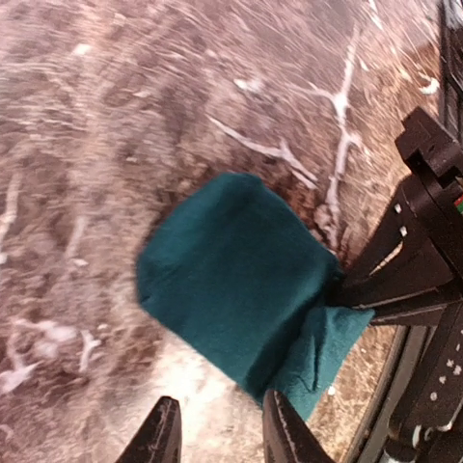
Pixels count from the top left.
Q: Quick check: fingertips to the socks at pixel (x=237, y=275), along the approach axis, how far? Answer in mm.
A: About 69mm.
